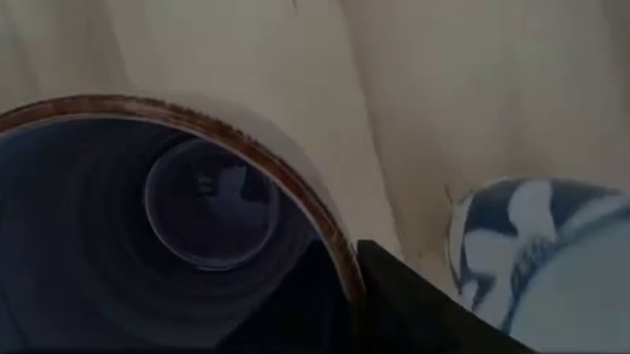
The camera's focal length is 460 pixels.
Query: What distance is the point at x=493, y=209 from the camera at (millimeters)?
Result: 193 millimeters
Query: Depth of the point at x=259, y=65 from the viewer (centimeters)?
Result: 23.2 centimeters
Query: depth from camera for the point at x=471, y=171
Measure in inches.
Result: 9.6 inches
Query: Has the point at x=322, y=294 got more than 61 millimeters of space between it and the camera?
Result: yes
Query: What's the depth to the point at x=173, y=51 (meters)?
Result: 0.231 meters
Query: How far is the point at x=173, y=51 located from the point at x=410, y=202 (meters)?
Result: 0.146 meters
